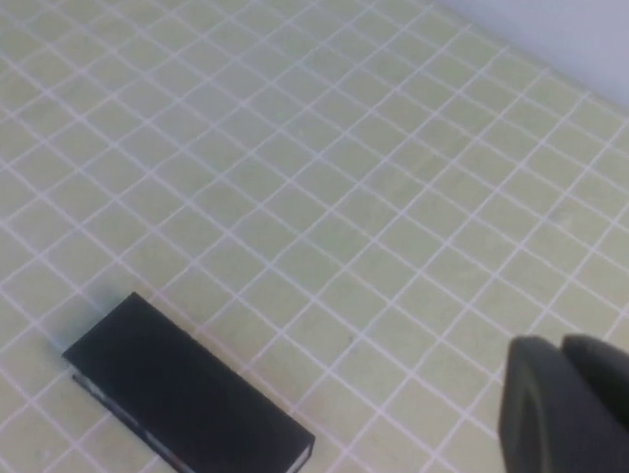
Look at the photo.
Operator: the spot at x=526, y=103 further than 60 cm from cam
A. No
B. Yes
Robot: B
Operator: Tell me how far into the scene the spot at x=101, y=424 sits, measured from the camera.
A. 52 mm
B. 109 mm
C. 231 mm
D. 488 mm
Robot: D
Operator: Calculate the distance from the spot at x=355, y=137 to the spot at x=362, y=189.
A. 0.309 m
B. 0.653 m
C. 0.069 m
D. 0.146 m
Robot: C
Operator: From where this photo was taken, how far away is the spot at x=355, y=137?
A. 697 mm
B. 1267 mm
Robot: A
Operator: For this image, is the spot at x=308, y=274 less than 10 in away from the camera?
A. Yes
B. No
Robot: B
